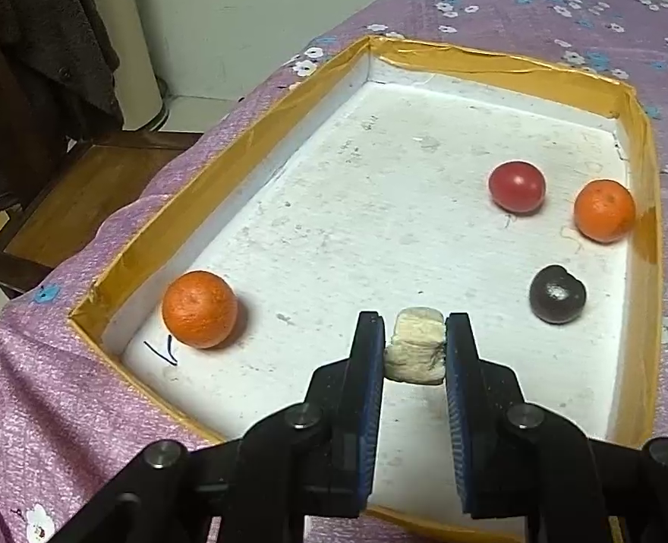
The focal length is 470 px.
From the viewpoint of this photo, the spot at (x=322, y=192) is 0.274 m away.
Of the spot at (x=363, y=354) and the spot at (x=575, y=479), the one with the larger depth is the spot at (x=363, y=354).
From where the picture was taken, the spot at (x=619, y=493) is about 0.063 m away.
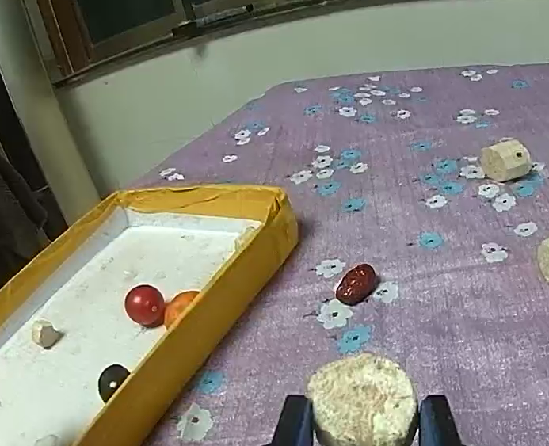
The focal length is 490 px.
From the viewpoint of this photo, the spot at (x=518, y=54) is 1.136 m away.
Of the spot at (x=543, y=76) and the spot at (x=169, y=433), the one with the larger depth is the spot at (x=543, y=76).
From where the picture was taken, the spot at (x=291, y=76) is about 1.509 m away.
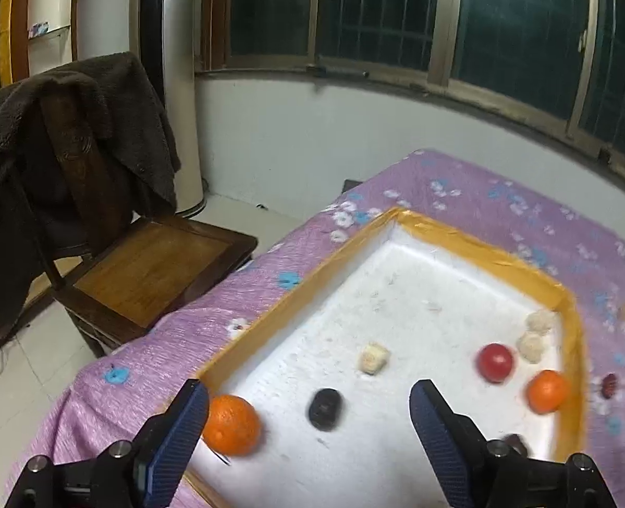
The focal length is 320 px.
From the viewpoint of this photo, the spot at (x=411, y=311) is 0.261 m away.
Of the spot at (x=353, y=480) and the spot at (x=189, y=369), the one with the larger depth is the spot at (x=189, y=369).
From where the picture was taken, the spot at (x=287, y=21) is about 1.376 m away.
